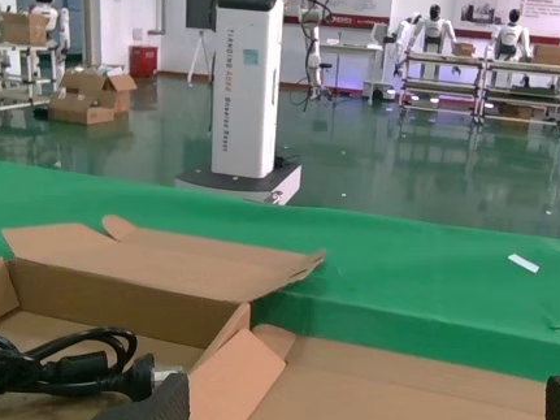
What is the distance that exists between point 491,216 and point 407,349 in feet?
9.288

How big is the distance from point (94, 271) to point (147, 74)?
6955 mm

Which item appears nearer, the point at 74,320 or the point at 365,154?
the point at 74,320

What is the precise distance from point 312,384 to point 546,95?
19.535 ft

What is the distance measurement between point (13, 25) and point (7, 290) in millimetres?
5075

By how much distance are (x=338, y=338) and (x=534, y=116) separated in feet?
19.594

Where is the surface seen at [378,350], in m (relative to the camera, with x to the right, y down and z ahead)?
(0.093, 0.131, 0.479)

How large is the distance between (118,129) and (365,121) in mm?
2443

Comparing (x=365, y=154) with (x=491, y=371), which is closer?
(x=491, y=371)

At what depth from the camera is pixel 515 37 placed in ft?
17.874

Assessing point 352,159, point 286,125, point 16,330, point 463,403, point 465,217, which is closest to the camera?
point 463,403

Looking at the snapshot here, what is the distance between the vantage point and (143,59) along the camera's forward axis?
6841 mm

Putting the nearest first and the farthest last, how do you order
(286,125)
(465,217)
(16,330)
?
(16,330) → (465,217) → (286,125)

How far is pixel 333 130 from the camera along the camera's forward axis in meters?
4.880

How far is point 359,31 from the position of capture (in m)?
6.231

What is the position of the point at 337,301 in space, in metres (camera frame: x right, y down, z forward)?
(0.060, 0.093, 0.529)

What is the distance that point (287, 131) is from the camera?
481.0 centimetres

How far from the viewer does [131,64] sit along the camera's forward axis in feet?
22.352

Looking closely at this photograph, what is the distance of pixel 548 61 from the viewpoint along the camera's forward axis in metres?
5.356

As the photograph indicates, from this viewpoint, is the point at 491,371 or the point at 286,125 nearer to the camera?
the point at 491,371

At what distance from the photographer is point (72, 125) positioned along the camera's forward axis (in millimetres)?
4720

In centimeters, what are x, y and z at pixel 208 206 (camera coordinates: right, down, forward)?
(-11.0, -0.7, 81.8)

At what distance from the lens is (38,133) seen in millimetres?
4425
